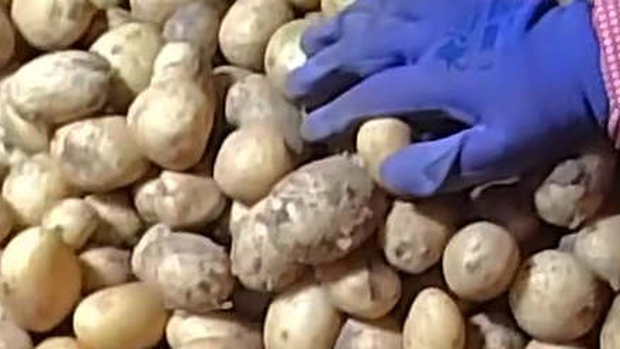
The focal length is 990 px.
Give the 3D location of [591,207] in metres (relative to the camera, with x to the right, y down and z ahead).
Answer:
(0.137, 0.016, 0.487)

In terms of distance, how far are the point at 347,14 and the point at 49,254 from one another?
0.197 meters

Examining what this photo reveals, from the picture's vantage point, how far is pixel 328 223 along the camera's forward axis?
0.471 meters

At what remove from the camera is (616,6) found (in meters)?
0.444

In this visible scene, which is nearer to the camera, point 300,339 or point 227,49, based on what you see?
point 300,339

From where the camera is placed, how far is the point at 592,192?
48.3 centimetres

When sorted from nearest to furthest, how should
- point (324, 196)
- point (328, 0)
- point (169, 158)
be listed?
point (324, 196)
point (169, 158)
point (328, 0)

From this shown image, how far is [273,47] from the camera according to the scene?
54.7cm

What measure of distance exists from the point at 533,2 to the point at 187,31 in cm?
21.2

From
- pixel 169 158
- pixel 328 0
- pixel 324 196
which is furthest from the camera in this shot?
pixel 328 0

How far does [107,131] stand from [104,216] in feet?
0.179

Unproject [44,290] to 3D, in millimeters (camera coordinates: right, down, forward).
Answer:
(-139, 61, 517)

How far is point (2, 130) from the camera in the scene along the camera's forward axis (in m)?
0.602

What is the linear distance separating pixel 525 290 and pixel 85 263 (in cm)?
23.6

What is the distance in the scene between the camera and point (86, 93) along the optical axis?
0.545 meters

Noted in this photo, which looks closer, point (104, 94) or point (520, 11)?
point (520, 11)

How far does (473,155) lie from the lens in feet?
1.544

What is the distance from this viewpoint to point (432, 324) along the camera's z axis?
0.485 metres

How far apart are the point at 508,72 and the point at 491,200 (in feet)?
0.224

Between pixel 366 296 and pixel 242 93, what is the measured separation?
0.468ft

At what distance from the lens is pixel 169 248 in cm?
51.6

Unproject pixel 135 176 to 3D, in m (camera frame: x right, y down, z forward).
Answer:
(-0.097, 0.001, 0.554)

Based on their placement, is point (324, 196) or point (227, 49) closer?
point (324, 196)
